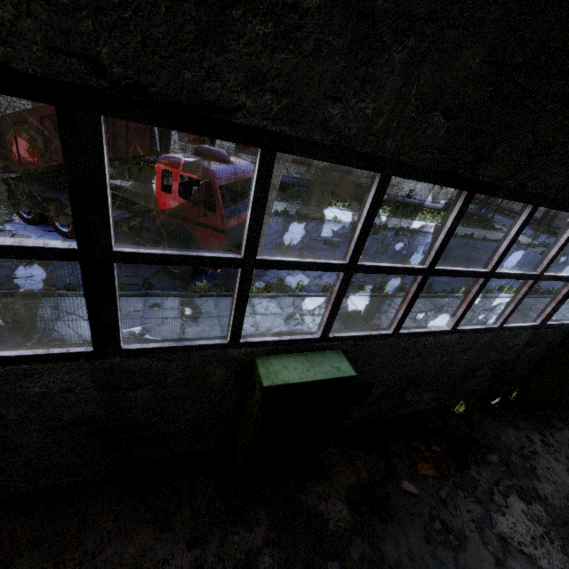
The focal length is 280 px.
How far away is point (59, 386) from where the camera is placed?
306 cm

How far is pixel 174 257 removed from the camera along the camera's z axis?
2.72 meters

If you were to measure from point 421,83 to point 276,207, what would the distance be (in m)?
17.2

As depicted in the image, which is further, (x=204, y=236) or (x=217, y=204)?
(x=204, y=236)

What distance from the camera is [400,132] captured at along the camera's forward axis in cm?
269

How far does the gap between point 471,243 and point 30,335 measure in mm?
27136

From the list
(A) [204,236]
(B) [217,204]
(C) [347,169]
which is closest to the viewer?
(B) [217,204]

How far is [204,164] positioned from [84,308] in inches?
192

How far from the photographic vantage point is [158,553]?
3.77 m

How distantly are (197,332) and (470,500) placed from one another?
6775 mm

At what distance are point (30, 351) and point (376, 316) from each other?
30.9 feet

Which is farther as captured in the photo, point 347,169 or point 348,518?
point 347,169

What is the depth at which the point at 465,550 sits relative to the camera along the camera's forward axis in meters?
4.58

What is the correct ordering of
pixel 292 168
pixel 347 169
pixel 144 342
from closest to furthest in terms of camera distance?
pixel 144 342
pixel 292 168
pixel 347 169

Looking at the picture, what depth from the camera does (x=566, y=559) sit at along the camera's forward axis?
4797 mm

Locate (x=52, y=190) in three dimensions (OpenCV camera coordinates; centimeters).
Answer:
(-783, -317, 962)

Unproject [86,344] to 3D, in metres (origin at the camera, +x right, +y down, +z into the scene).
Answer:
(-2.12, 0.64, 3.04)

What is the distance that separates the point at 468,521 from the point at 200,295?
7950mm

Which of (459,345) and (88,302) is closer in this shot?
(88,302)

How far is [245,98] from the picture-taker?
2.16 m

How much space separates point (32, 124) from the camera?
8070 mm

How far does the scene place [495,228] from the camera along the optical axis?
97.6 feet

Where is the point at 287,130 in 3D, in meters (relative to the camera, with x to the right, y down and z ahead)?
(0.03, -1.29, 2.38)
